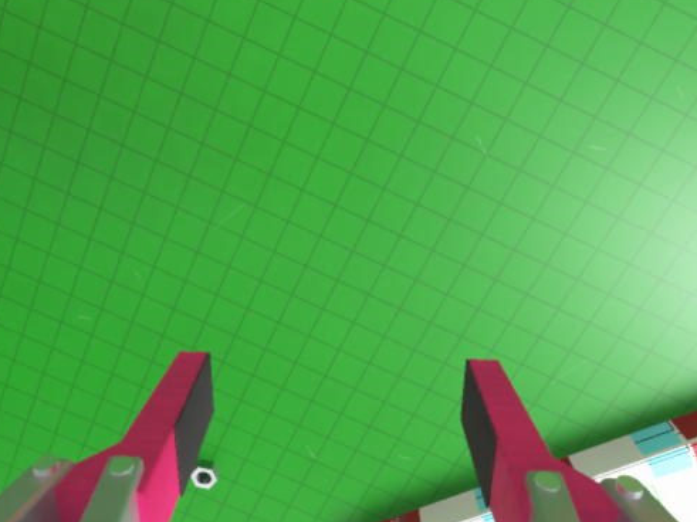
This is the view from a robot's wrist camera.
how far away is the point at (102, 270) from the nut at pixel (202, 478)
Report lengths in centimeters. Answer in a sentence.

The vector from the nut at pixel (202, 478) to the point at (102, 270) has a length of 13.0 centimeters.

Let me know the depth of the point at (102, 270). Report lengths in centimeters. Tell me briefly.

The depth of the point at (102, 270) is 28.1 centimeters.

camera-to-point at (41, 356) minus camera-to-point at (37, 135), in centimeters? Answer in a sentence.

Measured from the camera, the point at (41, 356) sits behind the point at (37, 135) by 4.1 centimeters.

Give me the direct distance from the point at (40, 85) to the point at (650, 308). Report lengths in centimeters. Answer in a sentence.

The estimated distance from the point at (650, 308) to the point at (40, 85) is 30.5 centimeters.

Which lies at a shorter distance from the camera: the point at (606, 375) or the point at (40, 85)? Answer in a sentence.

The nearer to the camera, of the point at (606, 375) and the point at (40, 85), is the point at (40, 85).

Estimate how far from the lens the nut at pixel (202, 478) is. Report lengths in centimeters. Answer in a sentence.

The z-distance from the camera to the nut at pixel (202, 478) is 32.0 centimeters.

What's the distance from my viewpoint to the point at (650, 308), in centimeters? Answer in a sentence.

The point at (650, 308) appears at a camera distance of 28.1 centimeters.

